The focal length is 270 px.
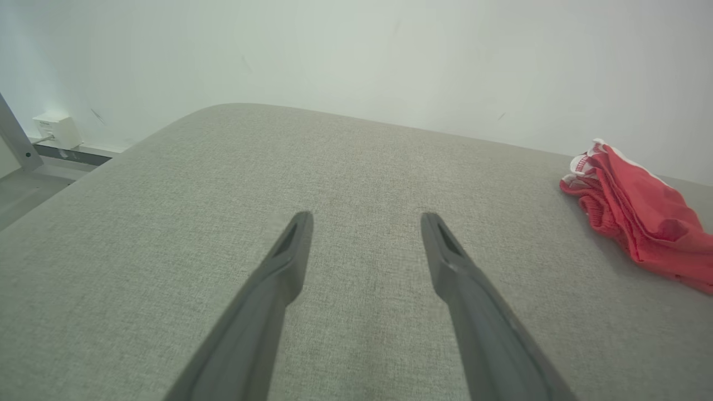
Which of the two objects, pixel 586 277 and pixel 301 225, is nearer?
pixel 301 225

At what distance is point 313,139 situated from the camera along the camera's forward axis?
1.162 feet

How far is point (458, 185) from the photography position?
293mm

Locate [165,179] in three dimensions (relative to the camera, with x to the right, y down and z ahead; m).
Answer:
(-0.191, -0.011, 0.268)

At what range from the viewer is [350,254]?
0.210 meters

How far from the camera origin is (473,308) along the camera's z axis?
6.6 cm

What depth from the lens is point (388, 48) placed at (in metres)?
0.551

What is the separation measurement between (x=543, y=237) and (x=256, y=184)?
0.272 metres

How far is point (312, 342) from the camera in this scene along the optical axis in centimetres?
16.4

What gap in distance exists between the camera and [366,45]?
1.816 ft

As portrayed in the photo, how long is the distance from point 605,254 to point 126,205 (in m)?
0.429

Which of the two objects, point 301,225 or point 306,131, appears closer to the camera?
point 301,225

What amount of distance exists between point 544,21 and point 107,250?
2.338 ft

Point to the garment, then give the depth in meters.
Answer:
(641, 212), 0.220 meters

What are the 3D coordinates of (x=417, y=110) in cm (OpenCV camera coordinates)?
(13.6, -18.2, 61.4)

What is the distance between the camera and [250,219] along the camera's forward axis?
9.06 inches

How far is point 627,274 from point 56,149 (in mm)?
1253

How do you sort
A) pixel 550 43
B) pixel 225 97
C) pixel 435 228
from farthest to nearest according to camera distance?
pixel 225 97
pixel 550 43
pixel 435 228
